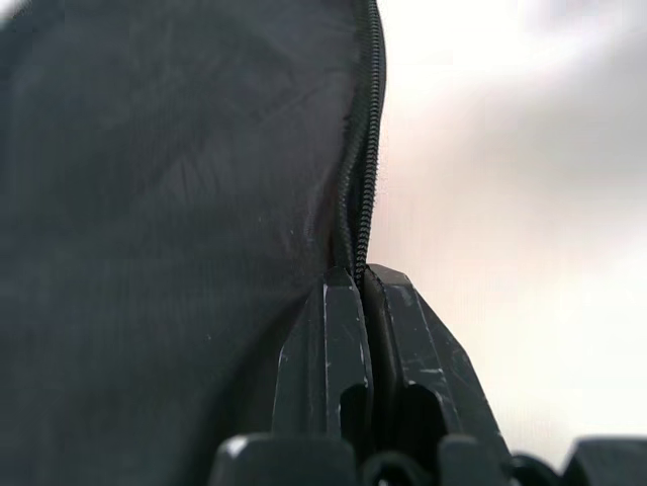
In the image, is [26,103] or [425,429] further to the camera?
[26,103]

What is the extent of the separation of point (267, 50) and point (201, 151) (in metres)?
0.051

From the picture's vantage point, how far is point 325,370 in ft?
0.201

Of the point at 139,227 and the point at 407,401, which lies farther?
the point at 139,227

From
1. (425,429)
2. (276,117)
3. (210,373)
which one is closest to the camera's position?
(425,429)

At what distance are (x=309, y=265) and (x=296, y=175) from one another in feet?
0.107

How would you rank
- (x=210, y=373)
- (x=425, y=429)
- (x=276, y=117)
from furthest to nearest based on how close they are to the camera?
(x=276, y=117) > (x=210, y=373) > (x=425, y=429)

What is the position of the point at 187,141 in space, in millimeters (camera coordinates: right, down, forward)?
(-49, -38, 144)

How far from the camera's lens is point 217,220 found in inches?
4.88

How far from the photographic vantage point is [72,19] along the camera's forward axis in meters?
0.184

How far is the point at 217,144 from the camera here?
14.1 cm

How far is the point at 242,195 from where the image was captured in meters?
0.127

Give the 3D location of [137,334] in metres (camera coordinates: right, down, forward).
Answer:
(-0.051, 0.025, 0.111)

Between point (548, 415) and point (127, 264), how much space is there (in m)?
0.130

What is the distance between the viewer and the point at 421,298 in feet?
0.249

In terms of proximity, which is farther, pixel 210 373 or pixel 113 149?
pixel 113 149

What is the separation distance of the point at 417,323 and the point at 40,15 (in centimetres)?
23.0

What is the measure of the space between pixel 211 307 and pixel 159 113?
8.9 centimetres

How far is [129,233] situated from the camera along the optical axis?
0.127 m

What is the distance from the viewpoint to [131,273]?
0.118 m

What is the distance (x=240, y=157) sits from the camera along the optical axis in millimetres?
135

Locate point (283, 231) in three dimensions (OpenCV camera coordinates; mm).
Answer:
(-11, -4, 116)
